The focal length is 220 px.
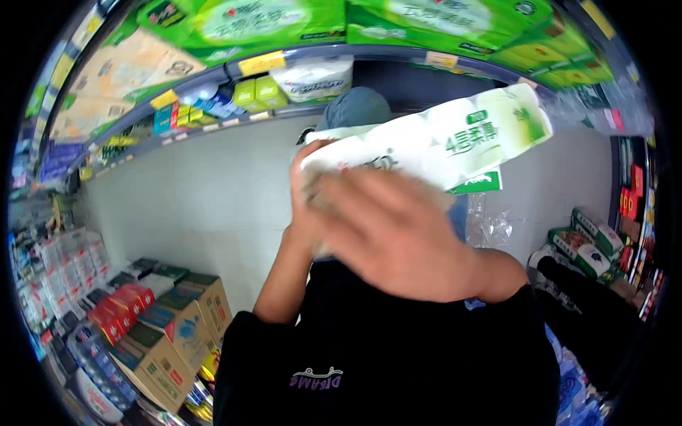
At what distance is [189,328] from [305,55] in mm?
1066

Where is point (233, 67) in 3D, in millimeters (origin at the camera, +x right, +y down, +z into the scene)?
(-231, -331, 345)

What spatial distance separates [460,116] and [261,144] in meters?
0.852

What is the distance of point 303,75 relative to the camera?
45.5cm

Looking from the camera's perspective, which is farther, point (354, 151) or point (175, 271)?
point (175, 271)

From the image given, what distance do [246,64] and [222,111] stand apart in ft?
1.067

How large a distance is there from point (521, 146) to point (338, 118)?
0.362 meters

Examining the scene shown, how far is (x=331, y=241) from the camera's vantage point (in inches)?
6.46

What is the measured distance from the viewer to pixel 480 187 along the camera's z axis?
33.2cm

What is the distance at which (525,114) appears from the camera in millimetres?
186

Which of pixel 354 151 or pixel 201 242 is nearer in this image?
pixel 354 151

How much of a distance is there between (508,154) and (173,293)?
1.225 metres

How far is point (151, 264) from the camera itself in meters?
0.926

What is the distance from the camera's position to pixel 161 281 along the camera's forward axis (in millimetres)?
821

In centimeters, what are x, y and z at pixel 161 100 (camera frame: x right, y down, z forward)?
(-47.5, -31.8, 36.2)

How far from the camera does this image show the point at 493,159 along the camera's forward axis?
0.196 meters

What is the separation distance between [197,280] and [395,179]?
117.0 centimetres

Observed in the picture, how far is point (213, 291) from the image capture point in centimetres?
90.3

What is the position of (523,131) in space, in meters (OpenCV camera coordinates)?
(0.235, -0.114, 0.188)

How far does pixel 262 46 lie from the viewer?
30.3 centimetres
